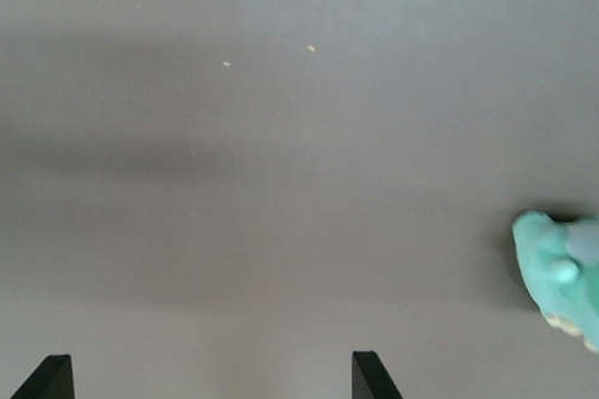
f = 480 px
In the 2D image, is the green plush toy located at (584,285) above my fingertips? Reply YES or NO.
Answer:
YES
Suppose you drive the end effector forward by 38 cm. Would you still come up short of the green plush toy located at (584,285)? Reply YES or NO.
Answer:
NO
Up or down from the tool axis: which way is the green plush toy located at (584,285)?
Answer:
down
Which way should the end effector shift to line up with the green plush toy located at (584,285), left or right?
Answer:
right
